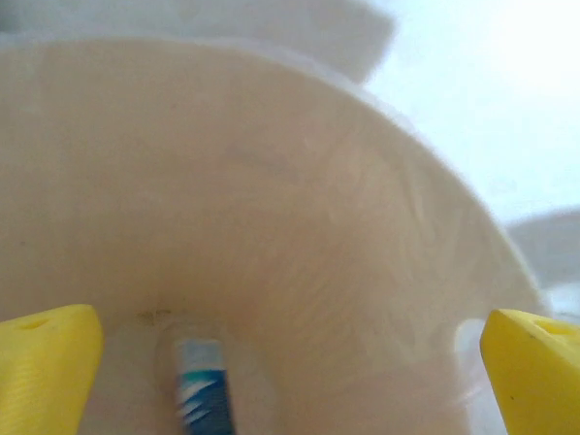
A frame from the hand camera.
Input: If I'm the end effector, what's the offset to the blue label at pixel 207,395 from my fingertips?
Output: 7.7 centimetres to the left, 24.5 centimetres down and 14.6 centimetres forward
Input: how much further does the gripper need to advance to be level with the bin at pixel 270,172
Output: about 14.9 centimetres
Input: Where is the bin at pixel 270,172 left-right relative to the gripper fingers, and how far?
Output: 1.5 centimetres to the left
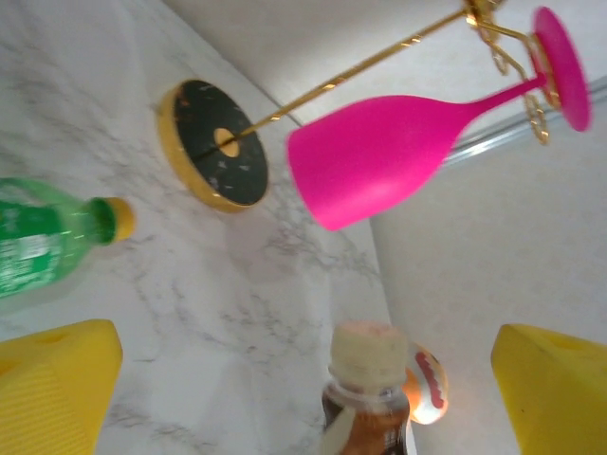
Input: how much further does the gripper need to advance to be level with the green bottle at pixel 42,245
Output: about 8.2 centimetres
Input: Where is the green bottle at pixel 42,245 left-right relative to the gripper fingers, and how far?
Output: 13.1 centimetres to the left
